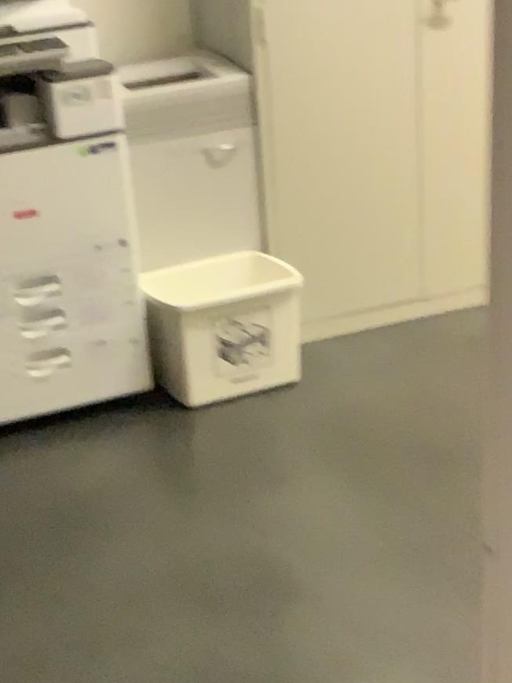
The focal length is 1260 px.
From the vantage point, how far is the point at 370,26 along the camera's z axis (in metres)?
3.58

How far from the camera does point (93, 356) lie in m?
3.38

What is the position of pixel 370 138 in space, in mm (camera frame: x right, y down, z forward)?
(326, -583, 3689)

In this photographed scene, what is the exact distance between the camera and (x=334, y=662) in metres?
2.33

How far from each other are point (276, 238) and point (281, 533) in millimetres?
1130

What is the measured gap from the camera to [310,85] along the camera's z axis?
3558 millimetres

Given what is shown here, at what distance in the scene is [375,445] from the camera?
3.17 m

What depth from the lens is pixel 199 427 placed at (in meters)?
3.36

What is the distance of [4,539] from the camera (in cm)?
287

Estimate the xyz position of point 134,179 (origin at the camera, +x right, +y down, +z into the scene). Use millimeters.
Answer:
(-323, -427, 3341)

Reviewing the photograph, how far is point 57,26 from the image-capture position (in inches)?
131

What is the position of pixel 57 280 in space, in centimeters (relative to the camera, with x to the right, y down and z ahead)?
(-52, -16, 327)

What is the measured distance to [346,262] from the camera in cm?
378
